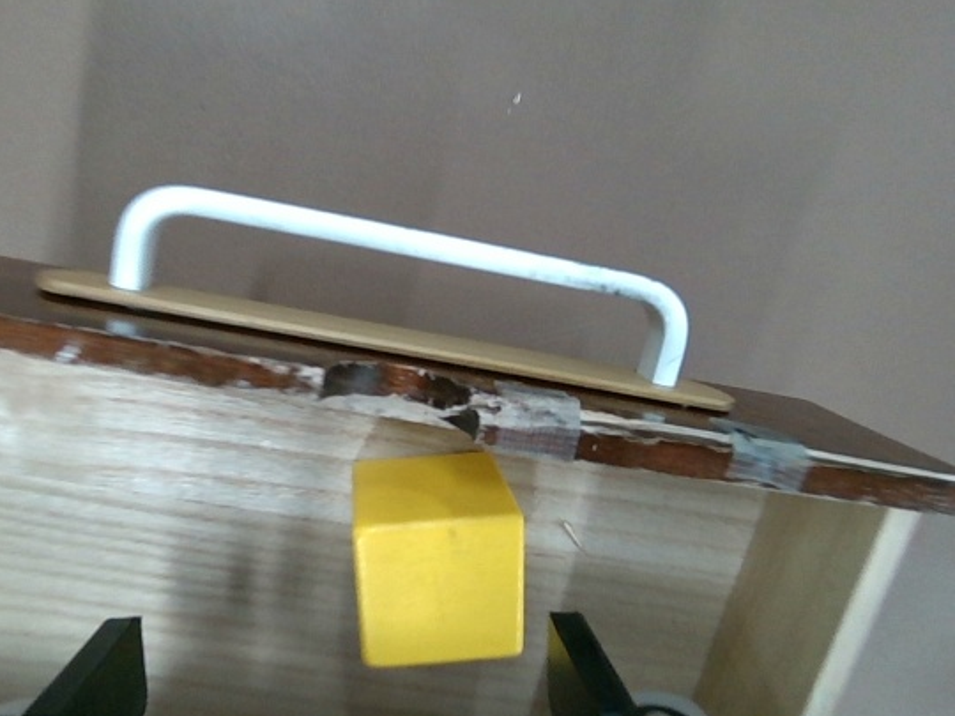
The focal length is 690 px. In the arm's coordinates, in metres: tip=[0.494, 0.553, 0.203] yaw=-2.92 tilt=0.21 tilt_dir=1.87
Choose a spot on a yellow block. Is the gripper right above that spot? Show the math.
Yellow block: pixel (437, 554)
Spot straight below the gripper: (351, 563)
Gap right in the image ≈ 0.024 m
Gap up in the image ≈ 0.003 m
Image right, in the arm's axes = (cos(yaw), sin(yaw)) = (cos(-2.92), sin(-2.92)) = (-0.976, -0.220)
Image up, in the arm's axes = (-sin(yaw), cos(yaw)) = (0.220, -0.976)
Move = gap right * image right + gap up * image up = 0.024 * (-0.976, -0.220) + 0.003 * (0.220, -0.976) = (-0.023, -0.008) m
Goal = tip + move = (0.494, 0.553) + (-0.023, -0.008) = (0.471, 0.545) m
Length of the move = sqrt((-0.023)^2 + (-0.008)^2) = 0.024 m
Lined up (within 0.02 m)? 0.024 >= 0.02, so no
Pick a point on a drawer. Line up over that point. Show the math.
Drawer: pixel (179, 536)
Spot straight below the gripper: (351, 563)
Gap right in the image ≈ -0.064 m
Gap up in the image ≈ -0.023 m, ignoring height (the point only appears above the landing spot because of the viewpoint)
Image right, in the arm's axes = (cos(yaw), sin(yaw)) = (cos(-2.92), sin(-2.92)) = (-0.976, -0.220)
Image up, in the arm's axes = (-sin(yaw), cos(yaw)) = (0.220, -0.976)
Move = gap right * image right + gap up * image up = -0.064 * (-0.976, -0.220) + (-0.023) * (0.220, -0.976) = (0.057, 0.037) m
Goal = tip + move = (0.494, 0.553) + (0.057, 0.037) = (0.551, 0.590) m
Length of the move = sqrt(0.057^2 + 0.037^2) = 0.068 m
Lined up already (within 0.02 m)? 0.068 >= 0.02, so no
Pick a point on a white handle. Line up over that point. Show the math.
White handle: pixel (411, 244)
Spot straight below the gripper: (351, 563)
Gap right in the image ≈ 0.019 m
Gap up in the image ≈ 0.083 m
Image right, in the arm's axes = (cos(yaw), sin(yaw)) = (cos(-2.92), sin(-2.92)) = (-0.976, -0.220)
Image up, in the arm's axes = (-sin(yaw), cos(yaw)) = (0.220, -0.976)
Move = gap right * image right + gap up * image up = 0.019 * (-0.976, -0.220) + 0.083 * (0.220, -0.976) = (0.000, -0.085) m
Goal = tip + move = (0.494, 0.553) + (0.000, -0.085) = (0.494, 0.468) m
Length of the move = sqrt(0.000^2 + (-0.085)^2) = 0.085 m
Lined up already (within 0.02 m)? 0.085 >= 0.02, so no
